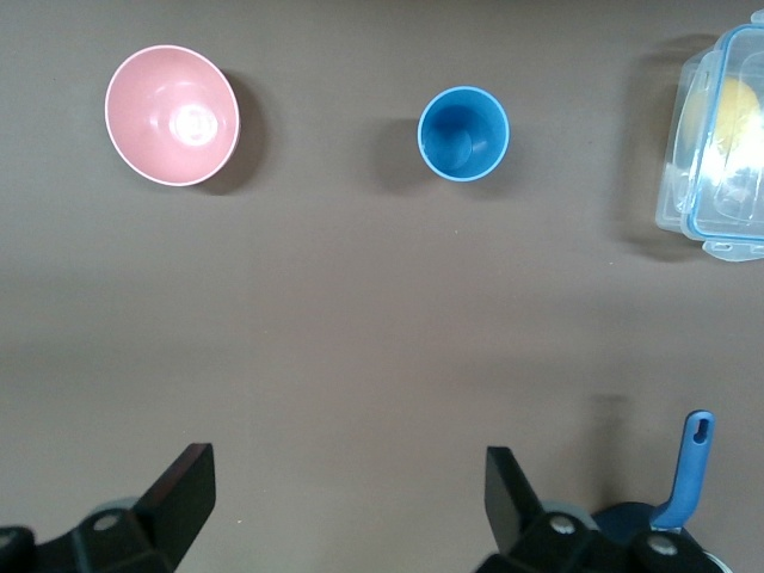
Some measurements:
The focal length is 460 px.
Width of the bowl at column 171, row 102 please. Roughly is fine. 133 millimetres
Camera-to-cup at column 462, row 124 range? Roughly is fine. 498 millimetres
So how far away from us is the bowl at column 171, row 102 in this picture? Roughly is fine. 496 millimetres
